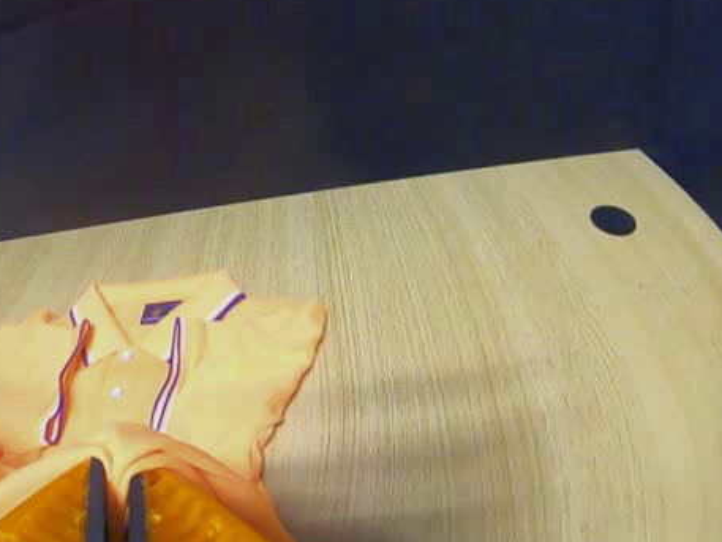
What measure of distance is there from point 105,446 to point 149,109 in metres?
0.460

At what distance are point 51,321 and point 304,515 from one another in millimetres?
311

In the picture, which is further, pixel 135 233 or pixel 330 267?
pixel 135 233

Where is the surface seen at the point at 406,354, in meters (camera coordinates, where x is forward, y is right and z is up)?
(0.386, 0.038, -0.069)

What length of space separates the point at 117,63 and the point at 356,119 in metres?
0.260

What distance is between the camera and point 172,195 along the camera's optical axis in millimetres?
569

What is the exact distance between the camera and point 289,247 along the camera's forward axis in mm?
508

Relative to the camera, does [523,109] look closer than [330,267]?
No

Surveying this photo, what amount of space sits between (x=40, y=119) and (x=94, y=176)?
104 mm

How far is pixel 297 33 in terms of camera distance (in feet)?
1.475

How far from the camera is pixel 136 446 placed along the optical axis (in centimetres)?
13.3

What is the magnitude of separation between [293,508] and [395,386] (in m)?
0.120

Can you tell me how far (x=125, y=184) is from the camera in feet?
1.800

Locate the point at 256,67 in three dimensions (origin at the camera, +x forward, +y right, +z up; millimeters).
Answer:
(470, -88, 230)

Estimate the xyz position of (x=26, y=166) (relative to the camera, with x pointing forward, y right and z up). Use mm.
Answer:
(504, -395, 149)

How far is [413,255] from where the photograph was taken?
0.483 meters

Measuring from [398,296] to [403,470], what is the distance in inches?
6.87

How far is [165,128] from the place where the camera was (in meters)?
0.504

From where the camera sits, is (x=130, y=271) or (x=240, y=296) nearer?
(x=240, y=296)

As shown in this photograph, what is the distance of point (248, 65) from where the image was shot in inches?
18.36

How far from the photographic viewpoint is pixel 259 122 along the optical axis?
1.697 ft
